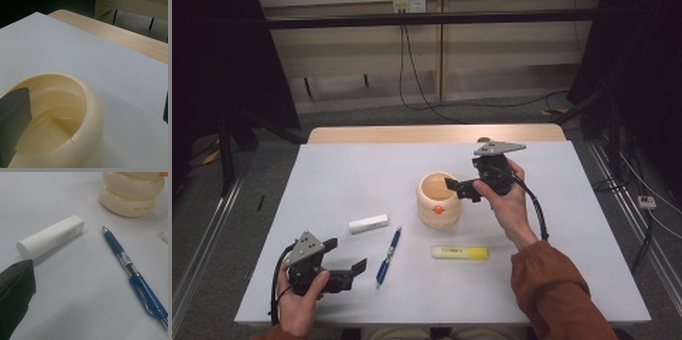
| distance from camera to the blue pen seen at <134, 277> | 16.3 cm |
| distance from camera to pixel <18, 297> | 7.3 cm |
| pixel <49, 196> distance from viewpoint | 27.4 cm |
